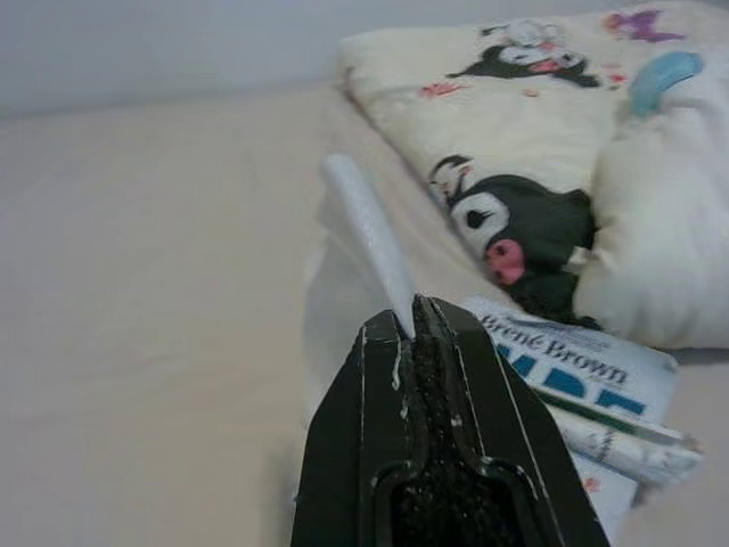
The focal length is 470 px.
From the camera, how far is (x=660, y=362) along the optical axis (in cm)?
27.7

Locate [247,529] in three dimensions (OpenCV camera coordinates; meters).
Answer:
(-0.064, 0.133, 0.239)

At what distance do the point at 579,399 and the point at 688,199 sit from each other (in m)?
0.16

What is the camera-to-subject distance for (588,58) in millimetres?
679

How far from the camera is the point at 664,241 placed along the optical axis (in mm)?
293

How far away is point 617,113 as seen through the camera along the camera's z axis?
520 millimetres

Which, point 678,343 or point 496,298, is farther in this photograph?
point 496,298

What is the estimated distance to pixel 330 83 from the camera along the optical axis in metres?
0.81

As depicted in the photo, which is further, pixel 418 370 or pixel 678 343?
pixel 678 343

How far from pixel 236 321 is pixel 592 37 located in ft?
2.42

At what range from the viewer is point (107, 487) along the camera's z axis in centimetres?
25.7

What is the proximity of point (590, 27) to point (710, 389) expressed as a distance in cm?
70.5

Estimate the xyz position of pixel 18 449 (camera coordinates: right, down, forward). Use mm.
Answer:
(-211, 105, 275)

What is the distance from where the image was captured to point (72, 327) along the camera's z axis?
352mm

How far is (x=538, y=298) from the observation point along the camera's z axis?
0.34 metres

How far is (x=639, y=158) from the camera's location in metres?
0.37

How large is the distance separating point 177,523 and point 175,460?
3.7 centimetres

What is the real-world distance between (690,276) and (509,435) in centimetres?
28.3

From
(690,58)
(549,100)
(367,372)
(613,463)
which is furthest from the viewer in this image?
(549,100)

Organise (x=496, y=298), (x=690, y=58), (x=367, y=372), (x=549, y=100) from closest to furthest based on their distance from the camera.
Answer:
(x=367, y=372), (x=496, y=298), (x=690, y=58), (x=549, y=100)

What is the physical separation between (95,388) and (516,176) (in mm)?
372

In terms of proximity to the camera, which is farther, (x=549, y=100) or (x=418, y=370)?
(x=549, y=100)

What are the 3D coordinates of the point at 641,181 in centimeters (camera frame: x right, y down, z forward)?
(19.9, -6.7, 33.8)
